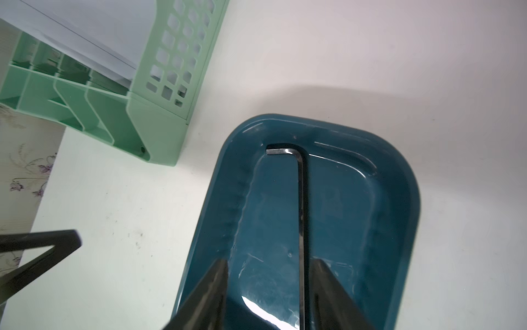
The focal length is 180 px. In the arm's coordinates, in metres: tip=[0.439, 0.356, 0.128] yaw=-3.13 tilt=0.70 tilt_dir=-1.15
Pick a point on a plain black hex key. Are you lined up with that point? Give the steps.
Plain black hex key: pixel (302, 214)
Going straight down, the gripper lands at: (297, 232)
Error right in the image ≈ 0.005 m
Error up in the image ≈ 0.019 m
Image right, in the arm's axes = (cos(yaw), sin(yaw)) = (cos(-3.13), sin(-3.13)) = (-1.000, -0.012)
Image up, in the arm's axes = (-sin(yaw), cos(yaw)) = (0.012, -1.000)
Move = error right · image right + error up · image up = 0.005 · (-1.000, -0.012) + 0.019 · (0.012, -1.000) = (-0.005, -0.019) m
New position = tip + move = (0.439, 0.356) + (-0.005, -0.019) = (0.434, 0.337) m
Distance to move = √((-0.005)² + (-0.019)²) = 0.01965 m
Lined up (within 0.02 m)? 0.01965 < 0.02, so yes
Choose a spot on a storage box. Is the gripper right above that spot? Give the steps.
Storage box: pixel (411, 199)
Going straight down, the gripper lands at: (297, 232)
Error right in the image ≈ 0.087 m
Error up in the image ≈ 0.034 m
Image right, in the arm's axes = (cos(yaw), sin(yaw)) = (cos(-3.13), sin(-3.13)) = (-1.000, -0.012)
Image up, in the arm's axes = (-sin(yaw), cos(yaw)) = (0.012, -1.000)
Move = error right · image right + error up · image up = 0.087 · (-1.000, -0.012) + 0.034 · (0.012, -1.000) = (-0.087, -0.035) m
New position = tip + move = (0.439, 0.356) + (-0.087, -0.035) = (0.352, 0.321) m
Distance to move = √((-0.087)² + (-0.035)²) = 0.094 m
Lined up (within 0.02 m)? 0.094 ≥ 0.02, so no
